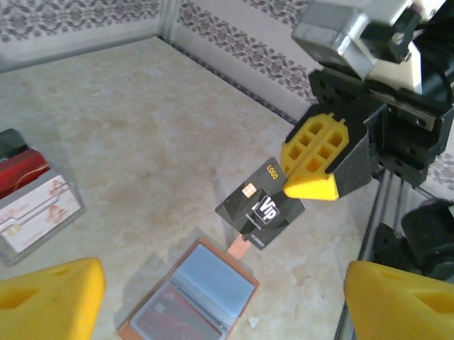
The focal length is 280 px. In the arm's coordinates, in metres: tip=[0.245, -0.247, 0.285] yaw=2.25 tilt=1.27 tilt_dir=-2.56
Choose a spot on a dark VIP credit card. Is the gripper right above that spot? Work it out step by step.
Dark VIP credit card: pixel (259, 210)
Spot straight below the gripper: below the image
Offset right in the image ≈ 0.048 m
Offset up in the image ≈ 0.086 m
Image right, in the arm's axes = (cos(yaw), sin(yaw)) = (cos(2.25), sin(2.25)) = (-0.628, 0.778)
Image up, in the arm's axes = (-sin(yaw), cos(yaw)) = (-0.778, -0.628)
Move = offset right · image right + offset up · image up = 0.048 · (-0.628, 0.778) + 0.086 · (-0.778, -0.628) = (-0.097, -0.017) m
Target = tip + move = (0.245, -0.247) + (-0.097, -0.017) = (0.148, -0.264) m
Distance to move = √((-0.097)² + (-0.017)²) = 0.098 m
Lined up (within 0.02 m)? 0.098 ≥ 0.02, so no
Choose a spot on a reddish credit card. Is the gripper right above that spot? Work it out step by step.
Reddish credit card: pixel (25, 166)
Spot straight below the gripper: below the image
Offset right in the image ≈ -0.185 m
Offset up in the image ≈ 0.198 m
Image right, in the arm's axes = (cos(yaw), sin(yaw)) = (cos(2.25), sin(2.25)) = (-0.628, 0.778)
Image up, in the arm's axes = (-sin(yaw), cos(yaw)) = (-0.778, -0.628)
Move = offset right · image right + offset up · image up = -0.185 · (-0.628, 0.778) + 0.198 · (-0.778, -0.628) = (-0.038, -0.268) m
Target = tip + move = (0.245, -0.247) + (-0.038, -0.268) = (0.207, -0.515) m
Distance to move = √((-0.038)² + (-0.268)²) = 0.271 m
Lined up (within 0.02 m)? 0.271 ≥ 0.02, so no
